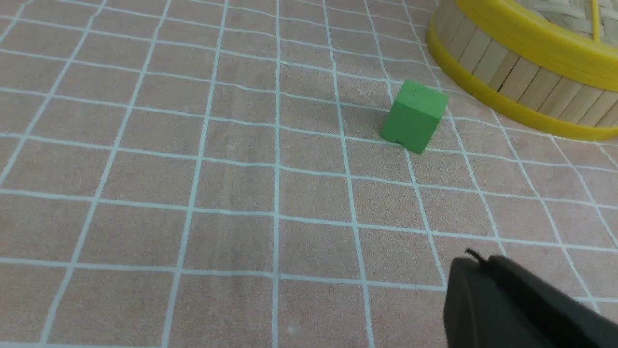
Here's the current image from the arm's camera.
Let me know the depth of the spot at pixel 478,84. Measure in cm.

38.9 cm

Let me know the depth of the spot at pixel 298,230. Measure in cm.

24.8 cm

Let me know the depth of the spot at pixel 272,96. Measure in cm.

32.7 cm

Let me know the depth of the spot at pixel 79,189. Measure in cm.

23.2 cm

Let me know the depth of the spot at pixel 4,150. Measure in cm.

23.7 cm

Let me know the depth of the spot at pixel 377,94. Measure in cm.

36.3 cm

